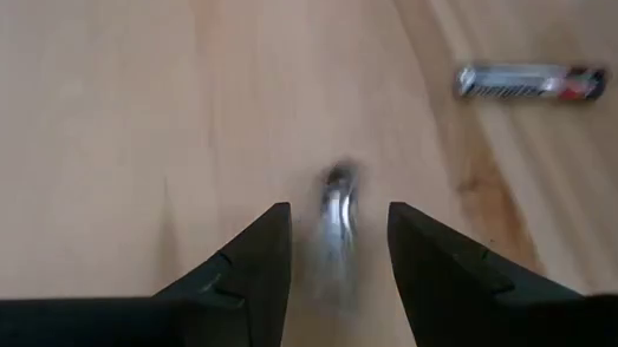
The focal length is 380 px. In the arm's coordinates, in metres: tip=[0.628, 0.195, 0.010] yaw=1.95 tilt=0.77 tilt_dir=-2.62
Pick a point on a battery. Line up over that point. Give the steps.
Battery: at (557, 82)
Spot straight below the gripper: (347, 221)
Offset right in the image ~ 0.067 m
Offset up in the image ~ 0.042 m
Image right, in the arm's axes = (cos(yaw), sin(yaw)) = (cos(1.95), sin(1.95)) = (-0.370, 0.929)
Image up, in the arm's axes = (-sin(yaw), cos(yaw)) = (-0.929, -0.370)
Move = offset right * image right + offset up * image up = 0.067 * (-0.370, 0.929) + 0.042 * (-0.929, -0.370) = (-0.064, 0.047) m
Goal = tip + move = (0.628, 0.195) + (-0.064, 0.047) = (0.564, 0.242) m
Distance to move = sqrt((-0.064)**2 + 0.047**2) = 0.079 m
Lined up before moving (within 0.02 m)? 0.079 >= 0.02, so no
